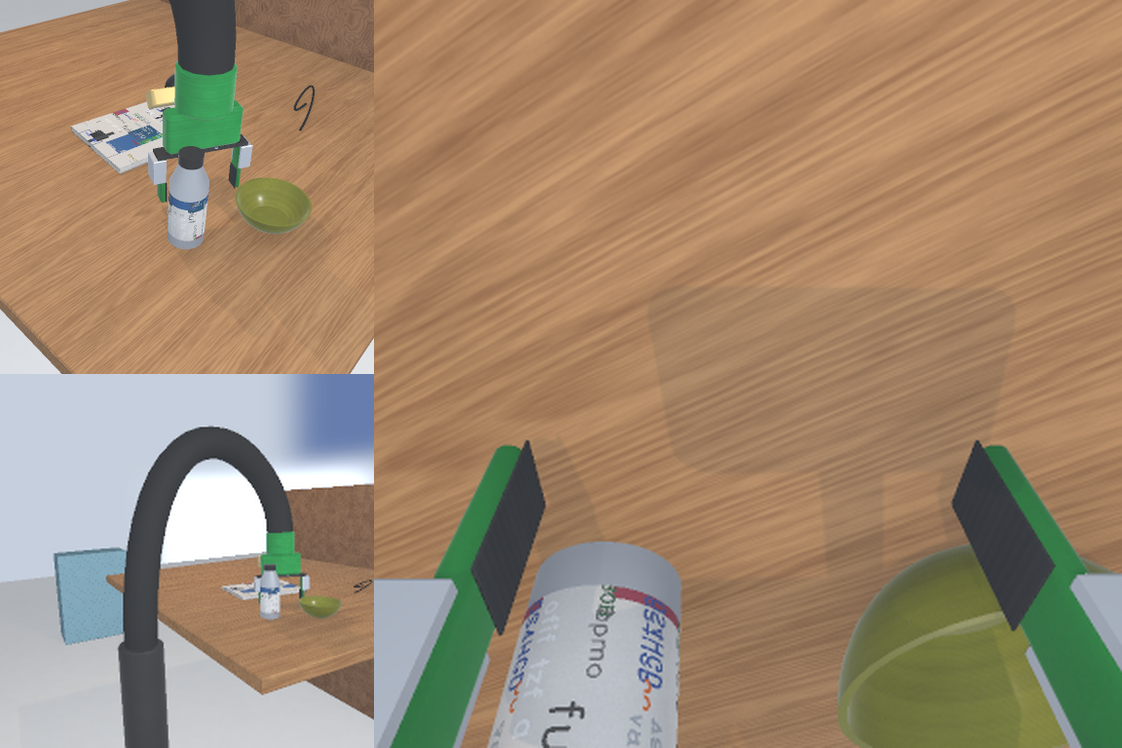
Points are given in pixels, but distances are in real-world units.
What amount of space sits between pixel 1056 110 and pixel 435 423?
15.2 cm

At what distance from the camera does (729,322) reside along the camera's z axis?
4.69 inches

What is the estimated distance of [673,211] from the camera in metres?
0.10

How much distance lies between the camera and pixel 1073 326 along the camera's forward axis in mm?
127

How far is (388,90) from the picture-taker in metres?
0.09

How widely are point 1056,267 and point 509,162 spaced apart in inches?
4.53

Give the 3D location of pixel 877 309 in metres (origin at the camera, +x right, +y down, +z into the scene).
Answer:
(0.029, -0.015, 0.120)

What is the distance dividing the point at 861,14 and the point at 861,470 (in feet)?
0.36

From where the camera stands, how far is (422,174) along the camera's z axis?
0.10m

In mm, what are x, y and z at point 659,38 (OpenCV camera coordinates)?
(-15, -56, 86)

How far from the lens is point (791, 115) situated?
0.10 meters

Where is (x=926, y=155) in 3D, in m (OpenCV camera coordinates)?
(0.034, -0.042, 0.101)

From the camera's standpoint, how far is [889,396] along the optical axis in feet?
0.45

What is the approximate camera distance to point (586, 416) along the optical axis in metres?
0.13

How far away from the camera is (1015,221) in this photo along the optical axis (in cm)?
11.1

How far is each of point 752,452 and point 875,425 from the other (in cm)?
3.4

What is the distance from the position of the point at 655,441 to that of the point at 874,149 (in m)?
0.09
